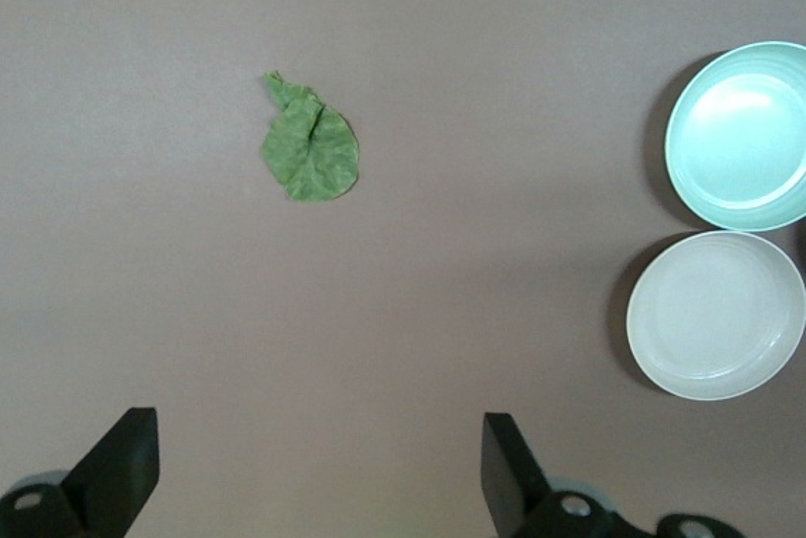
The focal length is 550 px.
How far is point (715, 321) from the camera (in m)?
0.626
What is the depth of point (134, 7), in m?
0.589
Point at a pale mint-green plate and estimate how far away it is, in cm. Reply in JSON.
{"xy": [735, 146], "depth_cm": 59.2}
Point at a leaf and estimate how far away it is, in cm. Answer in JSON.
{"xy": [310, 148], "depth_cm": 60.6}
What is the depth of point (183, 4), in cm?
58.7
